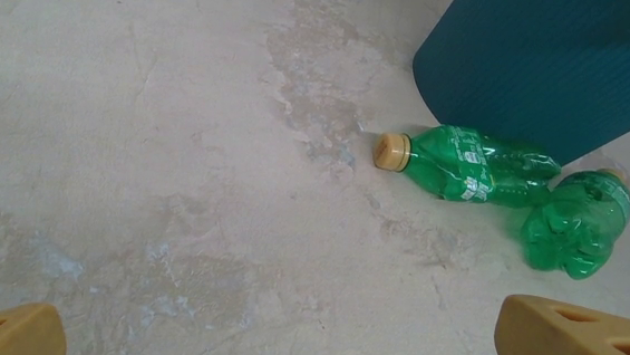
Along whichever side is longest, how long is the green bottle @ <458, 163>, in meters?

0.154 m

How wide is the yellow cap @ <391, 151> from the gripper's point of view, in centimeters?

2.9 cm

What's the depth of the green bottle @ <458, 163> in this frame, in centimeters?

35.2 cm

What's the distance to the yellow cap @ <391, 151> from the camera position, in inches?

13.7 in

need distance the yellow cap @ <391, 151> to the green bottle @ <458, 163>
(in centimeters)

5.7 cm

